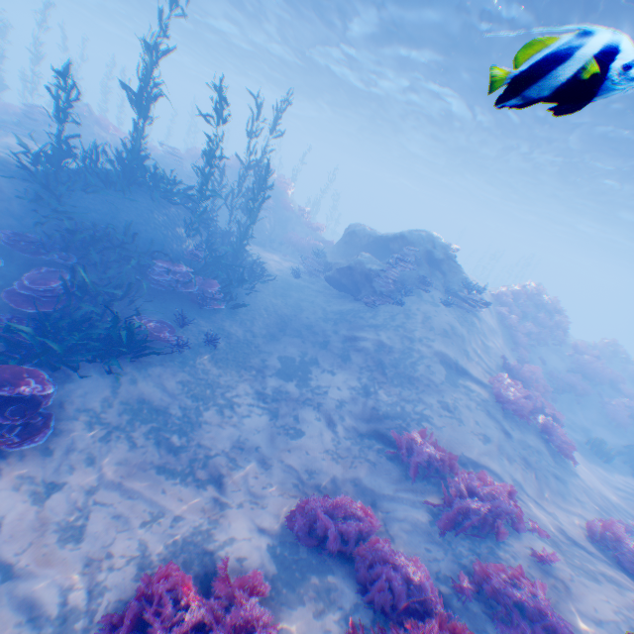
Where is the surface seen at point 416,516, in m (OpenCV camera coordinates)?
(2.07, 4.15, 6.59)

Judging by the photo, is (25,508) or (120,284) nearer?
(25,508)

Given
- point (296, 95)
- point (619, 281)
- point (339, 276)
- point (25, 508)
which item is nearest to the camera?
point (25, 508)

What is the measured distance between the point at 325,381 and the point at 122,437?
5.36m

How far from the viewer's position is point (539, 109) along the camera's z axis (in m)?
16.9

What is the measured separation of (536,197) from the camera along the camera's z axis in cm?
3334

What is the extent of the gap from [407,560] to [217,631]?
3.11 m

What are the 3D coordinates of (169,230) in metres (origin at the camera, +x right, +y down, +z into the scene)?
(-5.09, -3.00, 10.97)

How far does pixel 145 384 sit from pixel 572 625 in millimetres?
8995

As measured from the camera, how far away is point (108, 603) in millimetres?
4312

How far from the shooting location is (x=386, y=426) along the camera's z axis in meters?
8.77

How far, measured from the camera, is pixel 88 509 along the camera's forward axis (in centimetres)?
543

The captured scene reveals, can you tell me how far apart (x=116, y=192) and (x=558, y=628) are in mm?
14165

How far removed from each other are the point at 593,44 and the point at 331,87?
31.9 metres

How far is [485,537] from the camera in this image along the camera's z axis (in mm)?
6273

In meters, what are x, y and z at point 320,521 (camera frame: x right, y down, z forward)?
(0.06, 3.73, 5.79)

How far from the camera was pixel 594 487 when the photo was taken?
9984 millimetres

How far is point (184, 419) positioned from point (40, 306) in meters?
4.19

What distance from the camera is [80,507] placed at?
542 cm

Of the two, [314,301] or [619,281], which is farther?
[619,281]

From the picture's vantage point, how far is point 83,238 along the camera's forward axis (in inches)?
348

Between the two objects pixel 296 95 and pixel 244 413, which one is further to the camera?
pixel 296 95

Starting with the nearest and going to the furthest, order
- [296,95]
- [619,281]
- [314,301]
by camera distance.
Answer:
[314,301] → [296,95] → [619,281]
